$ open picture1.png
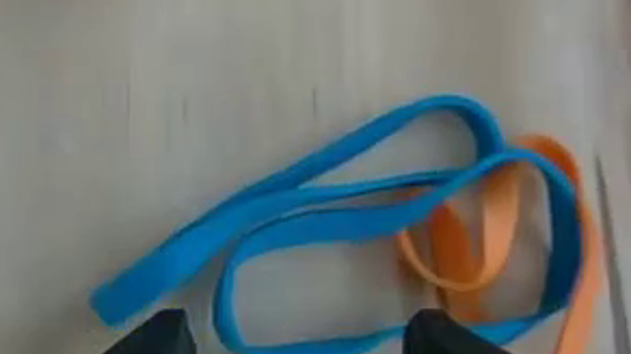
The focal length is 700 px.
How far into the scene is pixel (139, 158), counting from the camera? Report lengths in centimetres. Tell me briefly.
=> The camera sees pixel (139, 158) at a depth of 12.8 cm.
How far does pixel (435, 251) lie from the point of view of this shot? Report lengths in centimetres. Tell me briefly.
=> The camera is separated from pixel (435, 251) by 13.2 cm.
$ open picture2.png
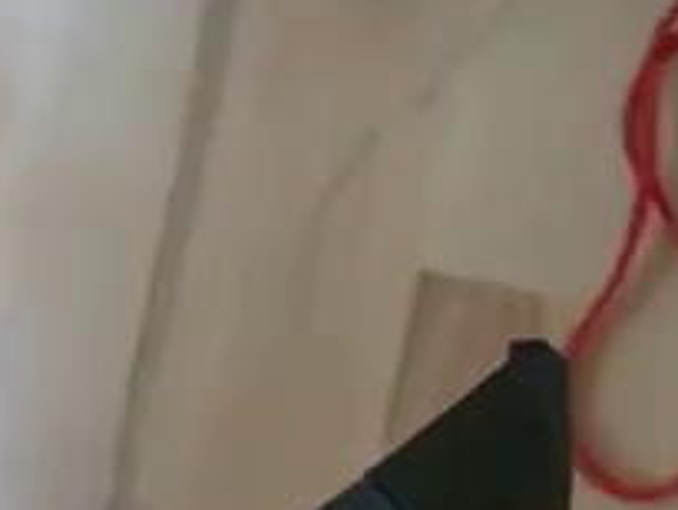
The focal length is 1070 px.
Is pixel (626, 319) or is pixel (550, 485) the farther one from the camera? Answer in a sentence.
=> Given pixel (626, 319) and pixel (550, 485), the farther one from the lens is pixel (626, 319).
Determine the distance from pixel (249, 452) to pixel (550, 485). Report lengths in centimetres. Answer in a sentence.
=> The direct distance between pixel (249, 452) and pixel (550, 485) works out to 11.3 cm.
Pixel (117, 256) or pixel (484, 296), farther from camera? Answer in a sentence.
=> Of pixel (117, 256) and pixel (484, 296), the more distant from the viewpoint is pixel (117, 256).
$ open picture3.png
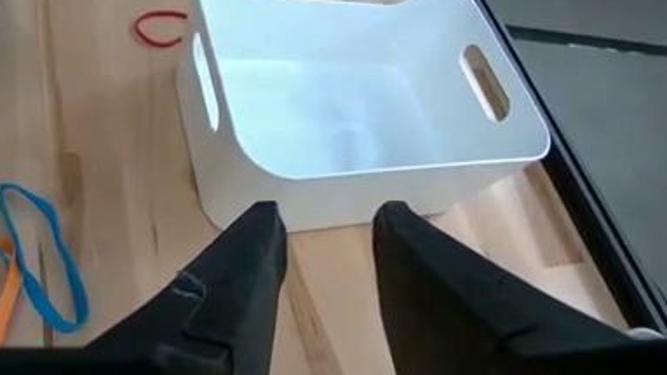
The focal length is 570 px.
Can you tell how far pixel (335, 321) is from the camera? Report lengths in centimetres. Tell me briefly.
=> In camera coordinates, pixel (335, 321) has a depth of 31.4 cm.
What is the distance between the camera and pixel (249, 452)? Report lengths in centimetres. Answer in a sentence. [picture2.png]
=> Relative to the camera, pixel (249, 452) sits at a depth of 19.5 cm.
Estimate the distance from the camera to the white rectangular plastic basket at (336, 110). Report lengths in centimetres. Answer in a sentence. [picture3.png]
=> The white rectangular plastic basket at (336, 110) appears at a camera distance of 38.3 cm.
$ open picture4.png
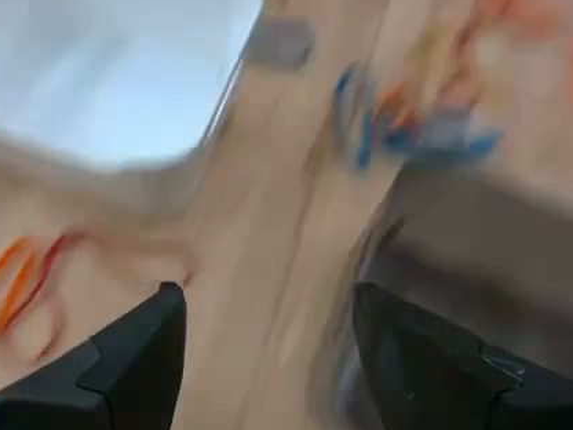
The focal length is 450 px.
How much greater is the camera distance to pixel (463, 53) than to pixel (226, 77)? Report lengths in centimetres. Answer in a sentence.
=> The distance from the camera to pixel (463, 53) exceeds that to pixel (226, 77) by 15.5 cm.
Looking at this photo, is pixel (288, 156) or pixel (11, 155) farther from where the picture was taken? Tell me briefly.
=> For pixel (288, 156) versus pixel (11, 155), the deeper object is pixel (288, 156).
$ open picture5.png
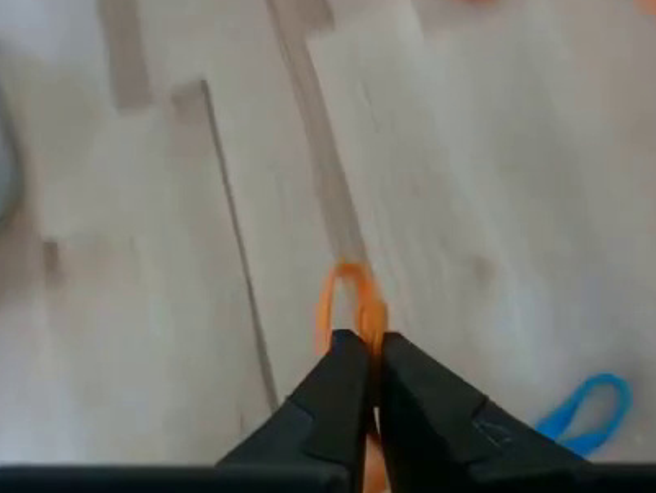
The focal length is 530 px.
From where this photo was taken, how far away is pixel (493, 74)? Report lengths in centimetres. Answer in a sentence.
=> Seen from the camera, pixel (493, 74) lies at a depth of 18.8 cm.
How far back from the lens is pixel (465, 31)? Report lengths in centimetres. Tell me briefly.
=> The distance between the lens and pixel (465, 31) is 19.5 cm.
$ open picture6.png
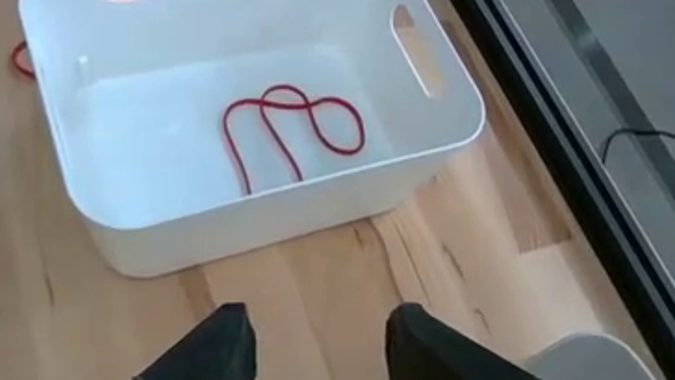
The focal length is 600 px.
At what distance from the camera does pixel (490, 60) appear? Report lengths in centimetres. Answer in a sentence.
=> Relative to the camera, pixel (490, 60) sits at a depth of 43.0 cm.
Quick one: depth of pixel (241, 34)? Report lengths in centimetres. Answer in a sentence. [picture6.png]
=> The estimated depth of pixel (241, 34) from the camera is 35.8 cm.
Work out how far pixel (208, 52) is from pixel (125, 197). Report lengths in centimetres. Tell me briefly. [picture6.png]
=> The Euclidean distance from pixel (208, 52) to pixel (125, 197) measures 10.3 cm.
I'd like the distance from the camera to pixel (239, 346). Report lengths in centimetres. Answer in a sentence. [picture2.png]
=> The distance from the camera to pixel (239, 346) comes out to 19.6 cm.
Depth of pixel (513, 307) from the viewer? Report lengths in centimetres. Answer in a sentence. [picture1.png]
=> The distance from the camera to pixel (513, 307) comes out to 13.6 cm.
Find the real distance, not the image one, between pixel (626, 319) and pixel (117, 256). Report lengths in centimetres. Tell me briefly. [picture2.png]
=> The straight-line distance between pixel (626, 319) and pixel (117, 256) is 9.4 cm.
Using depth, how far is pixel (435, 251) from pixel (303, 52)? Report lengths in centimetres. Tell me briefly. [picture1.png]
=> Pixel (435, 251) and pixel (303, 52) are 4.6 cm apart.
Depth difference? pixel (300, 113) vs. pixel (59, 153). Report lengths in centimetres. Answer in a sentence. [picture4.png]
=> Pixel (300, 113) sits deeper in the scene than pixel (59, 153), by 11.0 cm.
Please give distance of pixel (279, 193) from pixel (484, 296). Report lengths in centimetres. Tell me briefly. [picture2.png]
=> Going straight from pixel (279, 193) to pixel (484, 296) covers 4.2 cm.
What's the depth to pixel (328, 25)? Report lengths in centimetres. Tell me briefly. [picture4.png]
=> The distance between the lens and pixel (328, 25) is 36.2 cm.
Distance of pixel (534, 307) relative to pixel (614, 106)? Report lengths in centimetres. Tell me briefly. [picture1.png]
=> From pixel (614, 106) to pixel (534, 307) it is 4.8 cm.
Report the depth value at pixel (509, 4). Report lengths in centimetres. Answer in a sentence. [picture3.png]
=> From where the picture was taken, pixel (509, 4) is about 234.2 cm away.
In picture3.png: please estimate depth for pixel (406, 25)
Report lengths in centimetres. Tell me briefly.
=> The distance between the lens and pixel (406, 25) is 39.3 cm.
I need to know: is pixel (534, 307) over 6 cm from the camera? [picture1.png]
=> yep
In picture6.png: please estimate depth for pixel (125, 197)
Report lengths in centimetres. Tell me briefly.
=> Pixel (125, 197) is at a depth of 31.1 cm.
